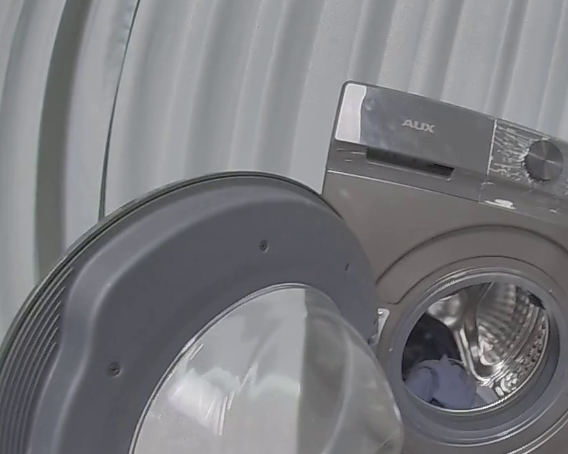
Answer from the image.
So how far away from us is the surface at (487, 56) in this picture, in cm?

Roughly 91.4 centimetres from the viewpoint.

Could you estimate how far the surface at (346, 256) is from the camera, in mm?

I'd say 367 millimetres.

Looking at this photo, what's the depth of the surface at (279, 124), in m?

Looks like 1.063 metres.

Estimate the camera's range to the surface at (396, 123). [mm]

It's roughly 466 millimetres from the lens.

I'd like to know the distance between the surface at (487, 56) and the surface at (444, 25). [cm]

That's roughly 15.8 centimetres.

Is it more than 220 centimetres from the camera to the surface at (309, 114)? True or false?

False.

